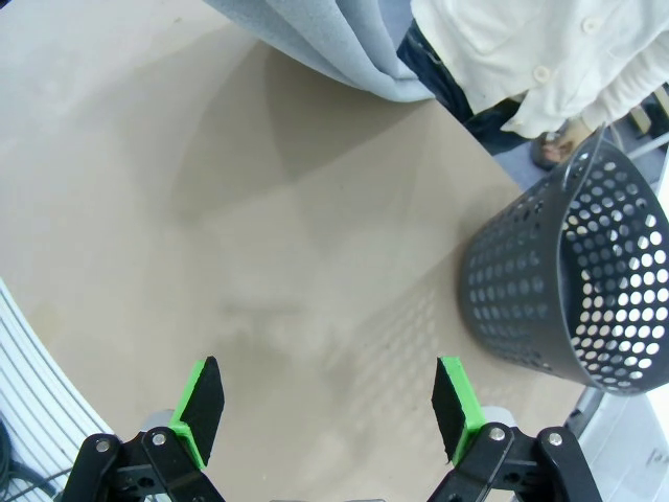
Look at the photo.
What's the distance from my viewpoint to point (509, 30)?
I'd estimate 38.5 cm.

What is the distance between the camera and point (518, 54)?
40.3 cm, roughly.

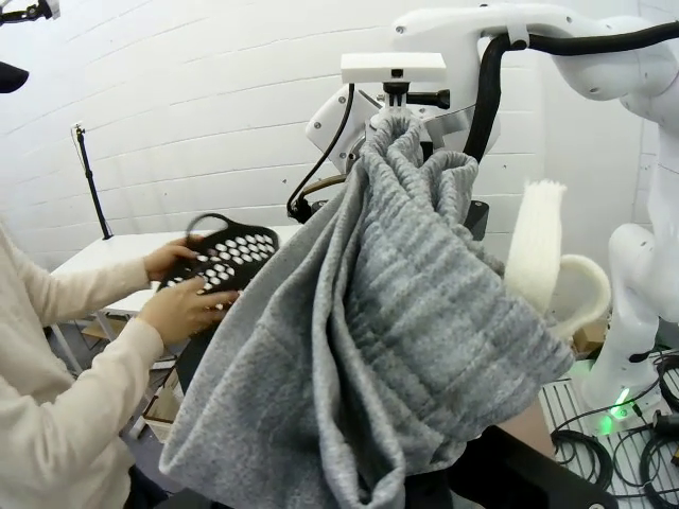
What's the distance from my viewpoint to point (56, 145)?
I'd estimate 183.6 cm.

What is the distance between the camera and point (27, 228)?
218.3 cm, roughly.

